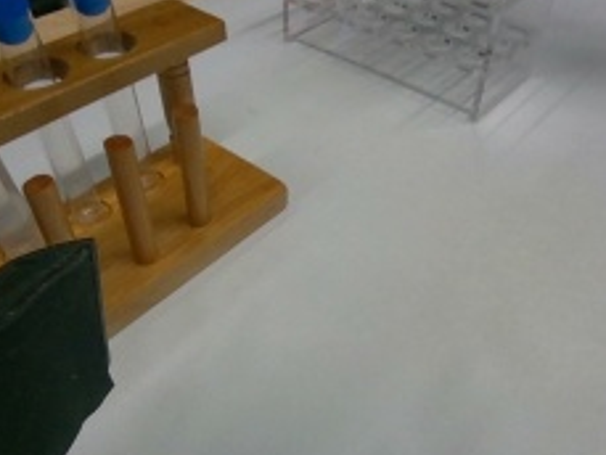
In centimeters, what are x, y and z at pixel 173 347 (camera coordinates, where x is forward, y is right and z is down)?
(22.7, -5.1, 4.7)

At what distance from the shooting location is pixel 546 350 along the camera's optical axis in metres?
0.225

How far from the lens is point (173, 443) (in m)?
0.199

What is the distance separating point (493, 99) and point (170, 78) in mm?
208

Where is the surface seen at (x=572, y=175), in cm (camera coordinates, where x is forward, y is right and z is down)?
(30.6, 14.7, -2.8)

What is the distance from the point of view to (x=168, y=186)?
0.274 meters

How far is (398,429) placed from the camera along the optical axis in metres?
0.202

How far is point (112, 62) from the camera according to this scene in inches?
8.47

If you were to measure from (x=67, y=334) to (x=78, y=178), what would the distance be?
6.92 inches

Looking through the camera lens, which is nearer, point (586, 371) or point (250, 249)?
point (586, 371)

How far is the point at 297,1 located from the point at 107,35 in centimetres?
20.4

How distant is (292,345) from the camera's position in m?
0.228

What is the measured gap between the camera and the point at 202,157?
0.768ft

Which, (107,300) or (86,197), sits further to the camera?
(86,197)

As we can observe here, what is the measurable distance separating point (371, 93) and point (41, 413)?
12.63 inches

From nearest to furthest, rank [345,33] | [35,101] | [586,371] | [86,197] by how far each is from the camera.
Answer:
1. [35,101]
2. [586,371]
3. [86,197]
4. [345,33]

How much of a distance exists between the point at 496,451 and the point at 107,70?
0.193 m

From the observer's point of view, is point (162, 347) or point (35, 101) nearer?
point (35, 101)

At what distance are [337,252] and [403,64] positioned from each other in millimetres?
180

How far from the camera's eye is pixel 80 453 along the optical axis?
0.196 metres

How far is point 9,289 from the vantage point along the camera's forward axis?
7.4 cm

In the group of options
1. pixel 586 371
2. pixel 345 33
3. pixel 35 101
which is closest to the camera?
pixel 35 101

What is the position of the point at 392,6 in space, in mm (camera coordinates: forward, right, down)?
(339, 53, -130)
